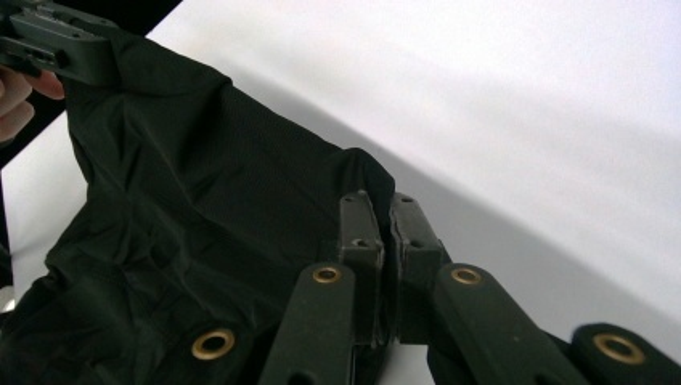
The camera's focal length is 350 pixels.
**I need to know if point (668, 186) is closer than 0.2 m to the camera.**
yes

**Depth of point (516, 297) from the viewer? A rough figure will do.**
0.14 m

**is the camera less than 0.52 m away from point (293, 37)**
yes

